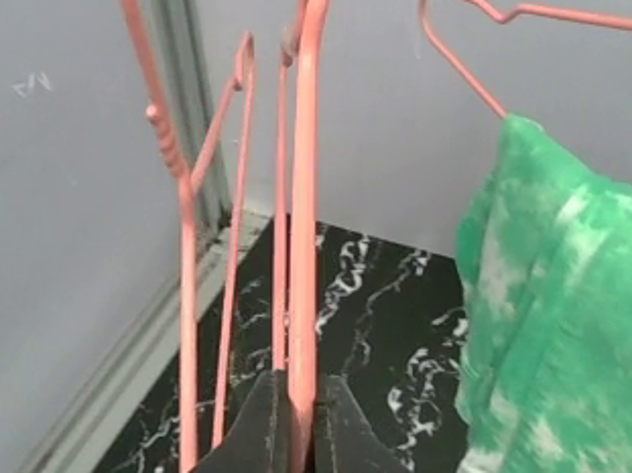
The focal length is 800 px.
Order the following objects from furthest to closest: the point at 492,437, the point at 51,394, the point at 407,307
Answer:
1. the point at 407,307
2. the point at 51,394
3. the point at 492,437

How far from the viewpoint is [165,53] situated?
0.769m

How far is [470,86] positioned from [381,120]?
0.107 metres

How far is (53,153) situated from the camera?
0.657 metres

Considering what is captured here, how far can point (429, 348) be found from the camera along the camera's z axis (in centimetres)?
75.9

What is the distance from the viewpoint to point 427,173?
2.589 ft

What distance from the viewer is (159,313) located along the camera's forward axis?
0.827 metres

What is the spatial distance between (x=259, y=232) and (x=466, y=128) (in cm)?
27.3

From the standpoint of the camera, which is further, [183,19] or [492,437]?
[183,19]

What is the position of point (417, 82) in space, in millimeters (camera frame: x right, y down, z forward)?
(91, -138, 721)

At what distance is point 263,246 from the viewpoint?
0.874 m

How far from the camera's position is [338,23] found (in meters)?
0.714

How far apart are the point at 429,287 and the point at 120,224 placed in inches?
12.46

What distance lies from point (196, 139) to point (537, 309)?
0.526 metres

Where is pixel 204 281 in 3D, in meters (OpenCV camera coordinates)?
(-0.120, 0.049, 0.854)

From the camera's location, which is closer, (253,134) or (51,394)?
(51,394)

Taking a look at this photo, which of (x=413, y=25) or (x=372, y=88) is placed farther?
(x=372, y=88)

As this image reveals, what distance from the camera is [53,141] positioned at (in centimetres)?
65.4

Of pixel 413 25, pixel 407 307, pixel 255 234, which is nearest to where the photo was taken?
pixel 413 25

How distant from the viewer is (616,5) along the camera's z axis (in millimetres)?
600

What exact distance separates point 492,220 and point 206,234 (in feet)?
1.739

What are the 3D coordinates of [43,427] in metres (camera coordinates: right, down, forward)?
(-0.258, 0.181, 0.738)

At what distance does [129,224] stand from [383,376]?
0.954 feet
